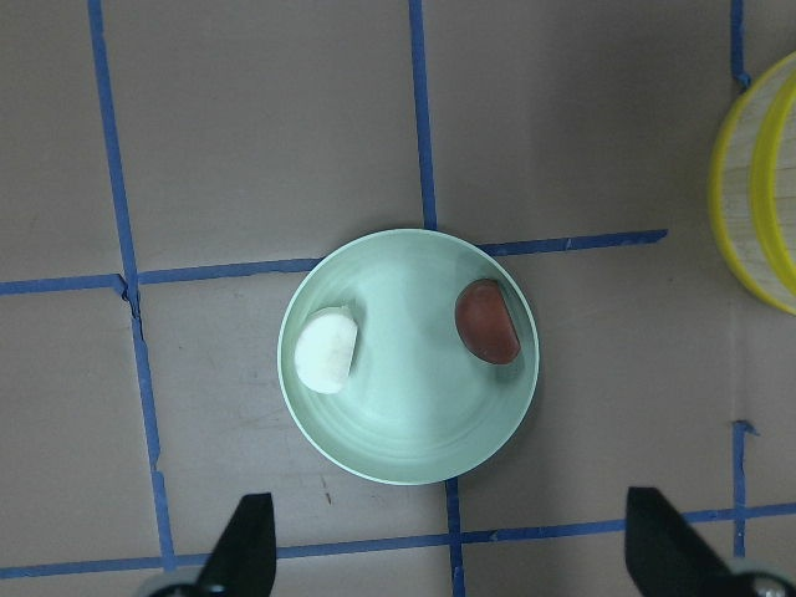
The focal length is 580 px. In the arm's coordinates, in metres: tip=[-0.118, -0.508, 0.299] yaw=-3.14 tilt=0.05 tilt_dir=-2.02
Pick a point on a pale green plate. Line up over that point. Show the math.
Pale green plate: at (421, 411)
Where the gripper would land: (411, 346)
Offset right in the image ≈ 0.006 m
Offset up in the image ≈ -0.053 m
Image right, in the arm's axes = (cos(yaw), sin(yaw)) = (cos(-3.14), sin(-3.14)) = (-1.000, -0.002)
Image up, in the arm's axes = (-sin(yaw), cos(yaw)) = (0.002, -1.000)
Move = offset right × image right + offset up × image up = 0.006 × (-1.000, -0.002) + (-0.053) × (0.002, -1.000) = (-0.006, 0.053) m
Goal = tip + move = (-0.118, -0.508) + (-0.006, 0.053) = (-0.124, -0.455) m
Length of the move = √((-0.006)² + 0.053²) = 0.053 m
Already lined up (within 0.02 m)? 0.053 ≥ 0.02, so no
